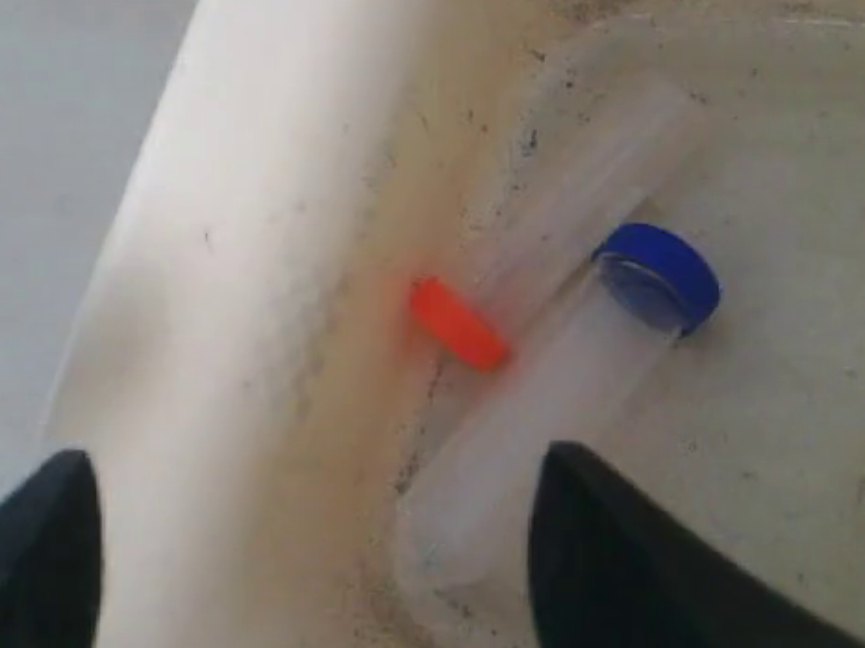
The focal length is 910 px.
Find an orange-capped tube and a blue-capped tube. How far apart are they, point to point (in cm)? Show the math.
Orange-capped tube: pixel (456, 324), depth: about 29.2 cm
Blue-capped tube: pixel (660, 274), depth: about 26.3 cm
Difference across the image: about 5.6 cm
Depth difference = 29.2 - 26.3 = 2.9 cm
Straight-line distance = sqrt(difference across the image^2 + depth difference^2) = sqrt(5.6^2 + 2.9^2) = 6.3 cm
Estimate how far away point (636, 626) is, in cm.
8.7
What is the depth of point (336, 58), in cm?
24.8
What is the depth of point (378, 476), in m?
0.302
